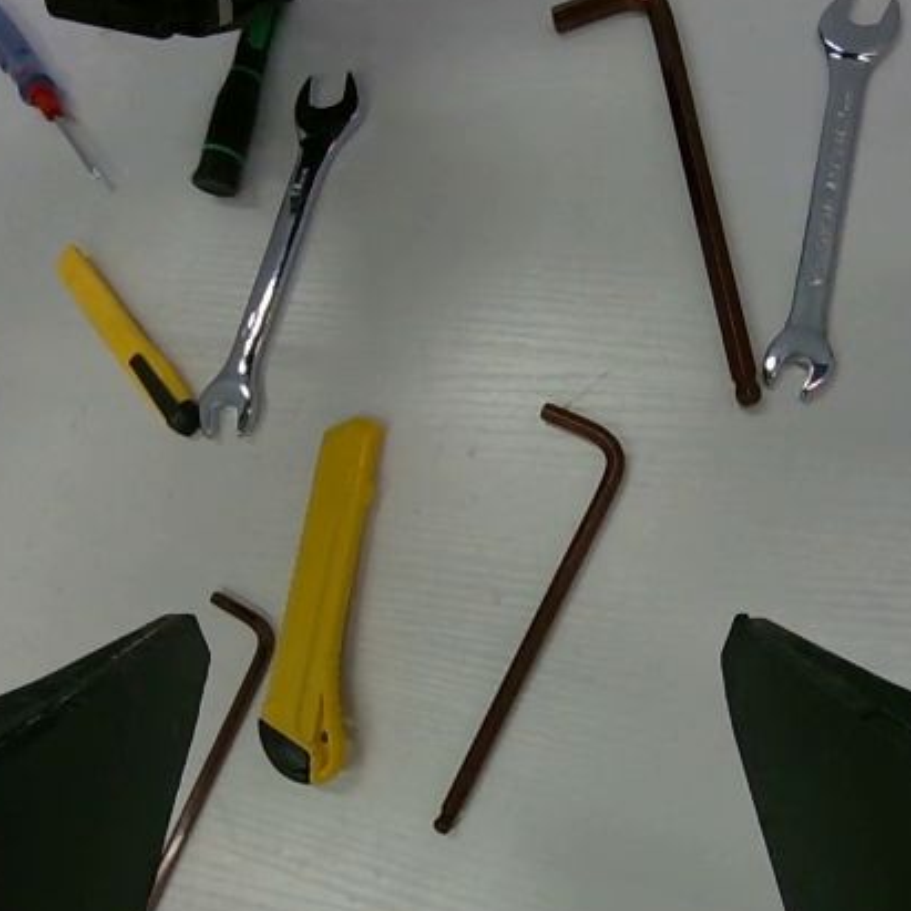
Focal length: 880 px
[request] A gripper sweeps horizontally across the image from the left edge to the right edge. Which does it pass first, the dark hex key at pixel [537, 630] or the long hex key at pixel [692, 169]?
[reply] the dark hex key
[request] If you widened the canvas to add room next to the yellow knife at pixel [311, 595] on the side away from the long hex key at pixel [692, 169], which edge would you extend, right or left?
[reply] left
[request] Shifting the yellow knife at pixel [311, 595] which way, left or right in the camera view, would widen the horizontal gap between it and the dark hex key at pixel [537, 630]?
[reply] left
